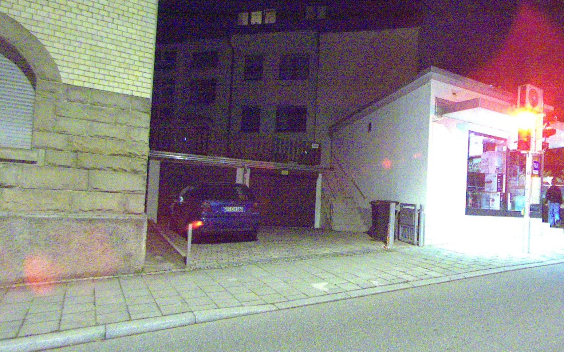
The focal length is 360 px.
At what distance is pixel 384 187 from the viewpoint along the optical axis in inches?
428

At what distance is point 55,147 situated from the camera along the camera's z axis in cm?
533

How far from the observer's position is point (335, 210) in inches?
495

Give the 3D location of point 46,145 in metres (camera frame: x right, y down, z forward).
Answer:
(-3.27, -0.41, 5.27)

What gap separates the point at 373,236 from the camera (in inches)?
377

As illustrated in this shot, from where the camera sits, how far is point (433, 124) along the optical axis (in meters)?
8.82

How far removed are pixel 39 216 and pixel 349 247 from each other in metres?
5.58

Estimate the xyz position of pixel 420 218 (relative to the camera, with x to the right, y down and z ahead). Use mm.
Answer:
(3442, 1013, 8622)

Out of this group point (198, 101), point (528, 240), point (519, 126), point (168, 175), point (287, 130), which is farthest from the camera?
point (198, 101)

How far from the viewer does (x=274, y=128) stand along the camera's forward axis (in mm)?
19027

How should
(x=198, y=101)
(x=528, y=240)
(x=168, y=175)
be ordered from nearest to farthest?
(x=528, y=240), (x=168, y=175), (x=198, y=101)

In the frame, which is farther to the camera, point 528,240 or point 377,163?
point 377,163

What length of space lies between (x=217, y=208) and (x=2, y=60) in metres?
4.34

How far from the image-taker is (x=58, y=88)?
5.30 meters

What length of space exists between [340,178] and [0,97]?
11595 mm

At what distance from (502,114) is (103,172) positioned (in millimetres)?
8737

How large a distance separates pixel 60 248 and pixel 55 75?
234 centimetres

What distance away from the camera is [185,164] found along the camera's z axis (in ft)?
40.9

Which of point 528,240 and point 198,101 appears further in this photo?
point 198,101

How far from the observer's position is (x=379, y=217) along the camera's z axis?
9.63 meters

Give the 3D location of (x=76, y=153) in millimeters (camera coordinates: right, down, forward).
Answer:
(-2940, -313, 5403)

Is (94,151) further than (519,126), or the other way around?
(519,126)

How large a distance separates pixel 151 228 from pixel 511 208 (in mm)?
10333
